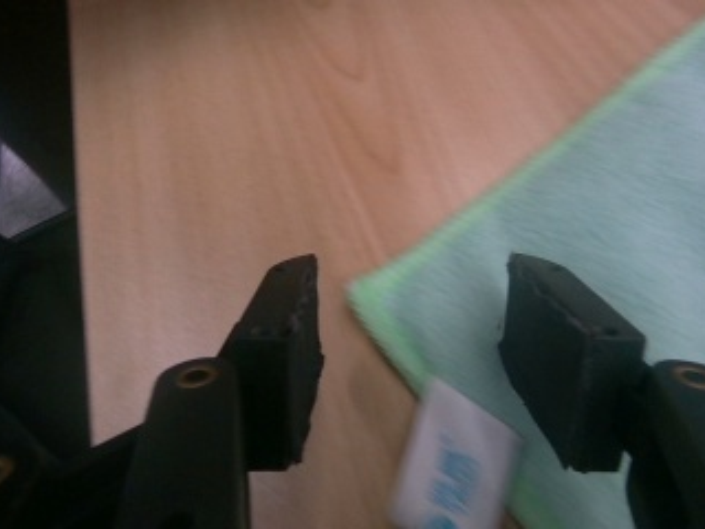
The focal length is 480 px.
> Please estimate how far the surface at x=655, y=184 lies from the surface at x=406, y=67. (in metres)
Approximately 0.084 m
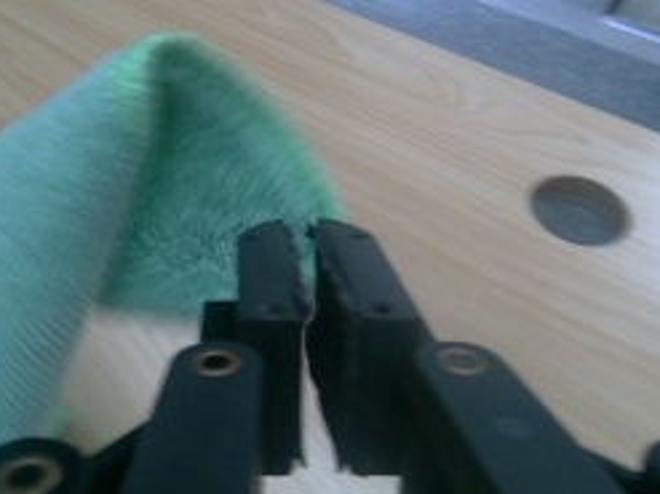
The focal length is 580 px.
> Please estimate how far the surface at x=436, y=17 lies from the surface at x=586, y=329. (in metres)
Approximately 1.730 m
